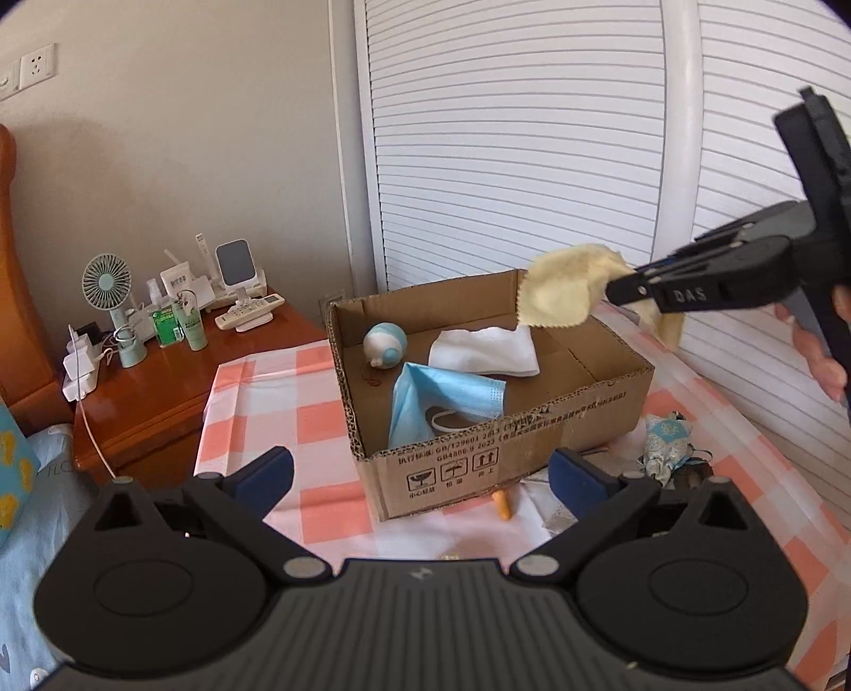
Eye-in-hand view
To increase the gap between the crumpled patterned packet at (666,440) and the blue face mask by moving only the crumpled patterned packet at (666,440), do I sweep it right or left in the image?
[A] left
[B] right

B

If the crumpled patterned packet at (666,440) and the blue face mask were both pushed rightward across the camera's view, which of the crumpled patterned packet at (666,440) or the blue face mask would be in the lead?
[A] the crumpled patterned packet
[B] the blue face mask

A

